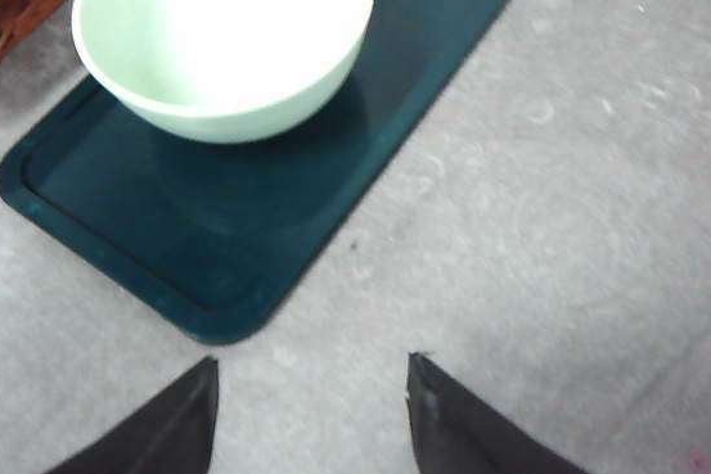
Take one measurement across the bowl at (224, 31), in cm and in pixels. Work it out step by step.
Physical span ~ 12.5 cm
Edge pixels: (73, 35), (363, 35)
Span in pixels = 363 - 73 = 290 px
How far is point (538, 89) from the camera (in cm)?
29.5
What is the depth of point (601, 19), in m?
0.311
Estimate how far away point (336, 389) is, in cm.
24.1
